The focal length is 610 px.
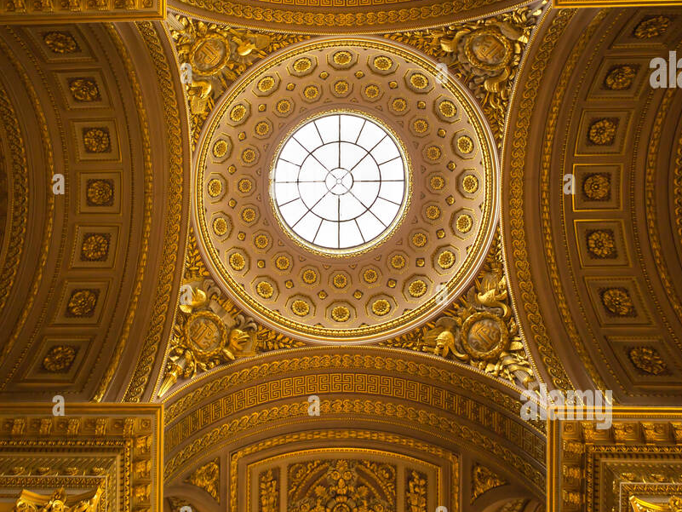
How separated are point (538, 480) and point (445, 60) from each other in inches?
324

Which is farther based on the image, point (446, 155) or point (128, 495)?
point (446, 155)

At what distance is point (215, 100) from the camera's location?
40.4 ft

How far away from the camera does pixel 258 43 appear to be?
1211 cm

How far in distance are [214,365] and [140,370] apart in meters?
1.46

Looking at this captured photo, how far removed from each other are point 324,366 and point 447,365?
102 inches

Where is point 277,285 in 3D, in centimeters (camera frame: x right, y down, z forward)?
(-143, 65, 1364)

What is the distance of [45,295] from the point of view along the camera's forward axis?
41.5 feet

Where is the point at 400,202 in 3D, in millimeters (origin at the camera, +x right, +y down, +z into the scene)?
(1352, -1240, 14057)

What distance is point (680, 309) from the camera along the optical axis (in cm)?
1228

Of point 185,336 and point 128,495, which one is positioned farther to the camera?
point 185,336

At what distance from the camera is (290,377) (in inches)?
526

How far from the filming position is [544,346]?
40.5 feet

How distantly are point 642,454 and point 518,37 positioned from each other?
7.47 metres

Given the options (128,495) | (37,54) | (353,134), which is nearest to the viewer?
(128,495)

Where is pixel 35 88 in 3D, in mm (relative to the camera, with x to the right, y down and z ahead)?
(-6175, -3387, 11969)

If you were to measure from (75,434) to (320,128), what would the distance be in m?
8.16

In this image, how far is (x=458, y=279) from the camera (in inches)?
518

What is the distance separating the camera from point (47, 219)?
12.7m

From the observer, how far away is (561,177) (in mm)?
12694

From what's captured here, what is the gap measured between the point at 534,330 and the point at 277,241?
5731 millimetres

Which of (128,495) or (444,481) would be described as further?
(444,481)

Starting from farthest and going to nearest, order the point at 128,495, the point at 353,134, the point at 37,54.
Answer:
the point at 353,134 > the point at 37,54 > the point at 128,495
